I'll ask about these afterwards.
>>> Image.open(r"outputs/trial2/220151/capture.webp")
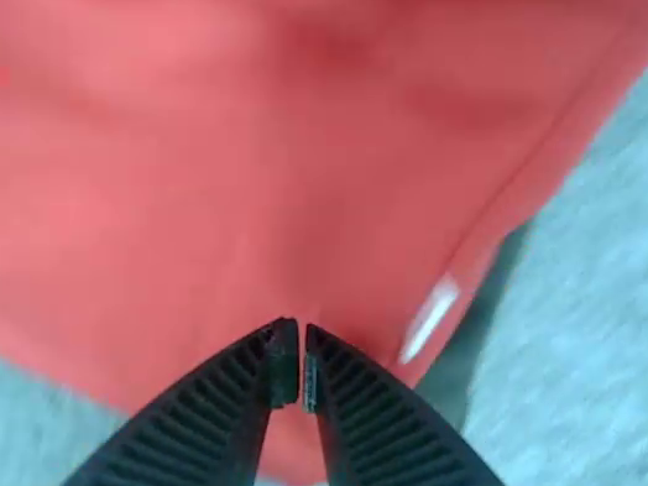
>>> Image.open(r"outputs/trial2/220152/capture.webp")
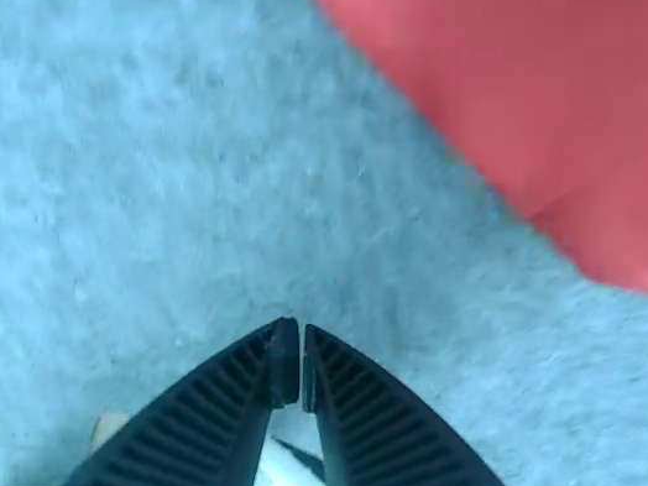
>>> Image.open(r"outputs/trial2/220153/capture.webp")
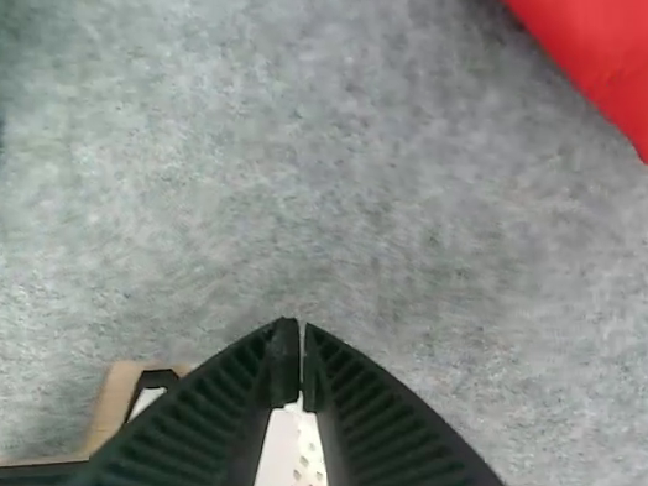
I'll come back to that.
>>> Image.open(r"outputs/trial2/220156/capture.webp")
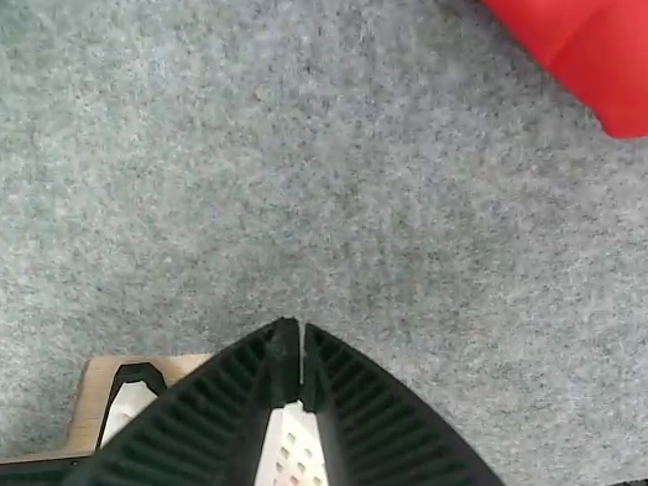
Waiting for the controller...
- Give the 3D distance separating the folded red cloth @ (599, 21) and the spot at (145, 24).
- 13.2cm
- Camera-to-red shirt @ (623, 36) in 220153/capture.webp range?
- 14.3cm
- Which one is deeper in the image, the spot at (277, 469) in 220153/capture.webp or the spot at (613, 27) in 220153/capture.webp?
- the spot at (277, 469) in 220153/capture.webp
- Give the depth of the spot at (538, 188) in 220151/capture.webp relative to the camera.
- 15.5cm
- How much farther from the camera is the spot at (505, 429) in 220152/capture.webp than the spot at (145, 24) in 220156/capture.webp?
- 6.7cm
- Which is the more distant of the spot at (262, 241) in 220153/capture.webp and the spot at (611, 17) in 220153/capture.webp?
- the spot at (262, 241) in 220153/capture.webp
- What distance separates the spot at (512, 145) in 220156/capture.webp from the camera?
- 18.8cm
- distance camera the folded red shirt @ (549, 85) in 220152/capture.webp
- 14.8cm
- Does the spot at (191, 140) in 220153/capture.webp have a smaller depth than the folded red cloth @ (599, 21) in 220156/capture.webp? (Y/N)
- N
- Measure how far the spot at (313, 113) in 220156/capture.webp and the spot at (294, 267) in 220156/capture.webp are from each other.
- 5.9cm
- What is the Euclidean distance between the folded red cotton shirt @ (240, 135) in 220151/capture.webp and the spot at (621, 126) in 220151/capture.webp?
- 10.5cm
